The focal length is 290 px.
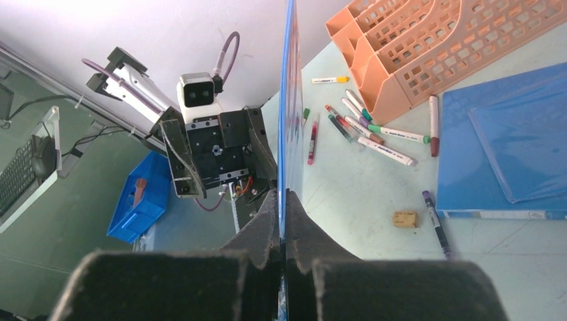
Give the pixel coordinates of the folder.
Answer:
[289,101]

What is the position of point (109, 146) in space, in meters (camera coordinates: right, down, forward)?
(-0.899, -0.074, 1.456)

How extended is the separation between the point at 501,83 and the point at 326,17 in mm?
573

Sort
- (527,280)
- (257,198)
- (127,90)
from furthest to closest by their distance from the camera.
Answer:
(257,198) → (127,90) → (527,280)

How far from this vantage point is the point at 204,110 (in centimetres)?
40.9

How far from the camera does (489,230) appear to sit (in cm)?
34.8

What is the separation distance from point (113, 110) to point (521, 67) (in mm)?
983

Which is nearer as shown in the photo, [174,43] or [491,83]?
[491,83]

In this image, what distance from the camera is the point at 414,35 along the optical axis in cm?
50.4

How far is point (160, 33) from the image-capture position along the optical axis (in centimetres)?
77.7

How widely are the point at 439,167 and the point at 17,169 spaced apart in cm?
99.6

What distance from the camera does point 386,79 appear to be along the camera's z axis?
46.9cm

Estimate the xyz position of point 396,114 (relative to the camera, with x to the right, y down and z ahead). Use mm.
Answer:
(201, -85, 524)

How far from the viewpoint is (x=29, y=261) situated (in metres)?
1.318

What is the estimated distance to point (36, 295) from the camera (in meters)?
1.316

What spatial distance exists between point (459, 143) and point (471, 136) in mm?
19

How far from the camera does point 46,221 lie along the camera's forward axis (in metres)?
1.397

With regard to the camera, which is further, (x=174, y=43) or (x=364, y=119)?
(x=174, y=43)
